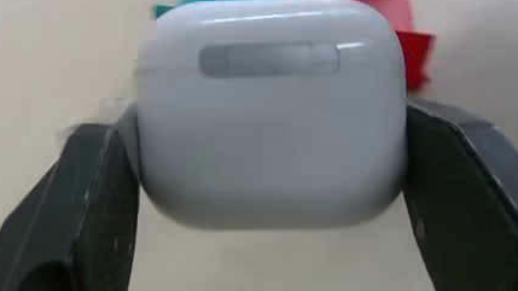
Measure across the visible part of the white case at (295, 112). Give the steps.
True size ≈ 4.9 cm
Endpoints: (138, 112), (405, 112)
Size in pixels = 405 - 138 = 267 px
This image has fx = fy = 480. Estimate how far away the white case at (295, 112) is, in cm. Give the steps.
Distance = focal length * true size / size in pixels = 480 * 4.9 / 267 = 8.8 cm
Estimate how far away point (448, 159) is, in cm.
7.6
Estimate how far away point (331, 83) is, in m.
0.09
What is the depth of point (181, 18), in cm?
8.9
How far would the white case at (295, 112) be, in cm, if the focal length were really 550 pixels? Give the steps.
Distance = focal length * true size / size in pixels = 550 * 4.9 / 267 = 10.1 cm
